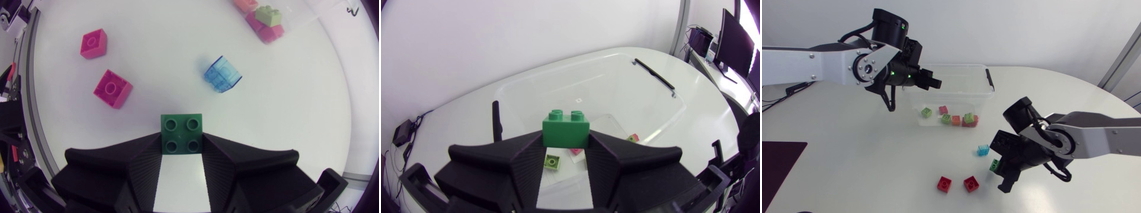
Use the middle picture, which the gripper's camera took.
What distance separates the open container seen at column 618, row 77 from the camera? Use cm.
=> 29.8 cm
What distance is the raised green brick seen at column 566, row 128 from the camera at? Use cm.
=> 9.4 cm
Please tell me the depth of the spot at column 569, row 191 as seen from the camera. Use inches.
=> 9.2 in
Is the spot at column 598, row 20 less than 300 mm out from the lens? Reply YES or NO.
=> NO
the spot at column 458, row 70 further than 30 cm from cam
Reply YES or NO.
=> YES
